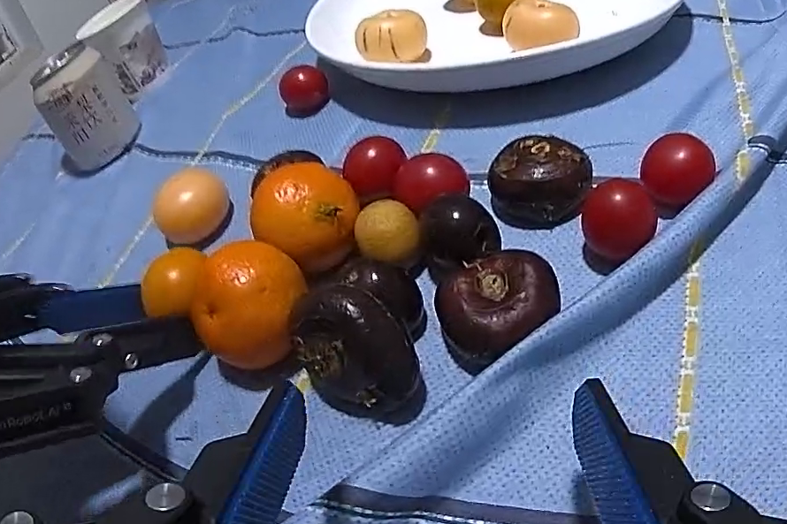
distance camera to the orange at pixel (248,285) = 17.9 centimetres
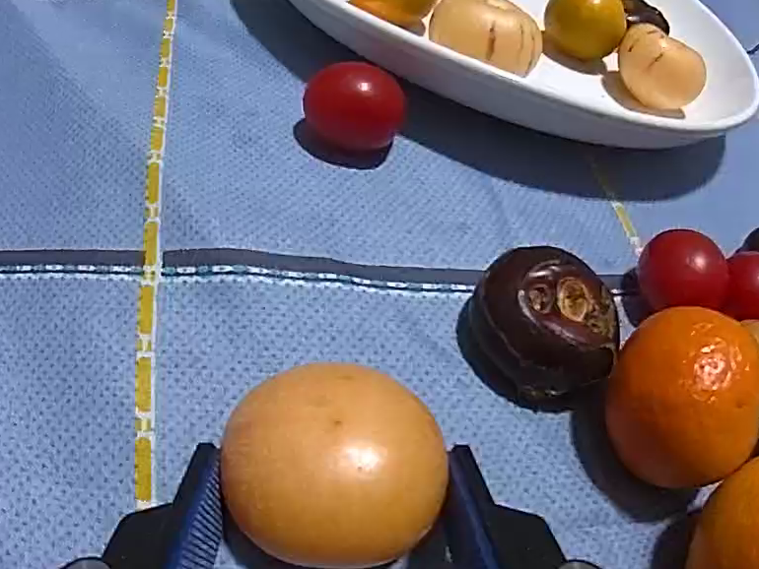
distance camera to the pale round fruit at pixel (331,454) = 10.3 centimetres
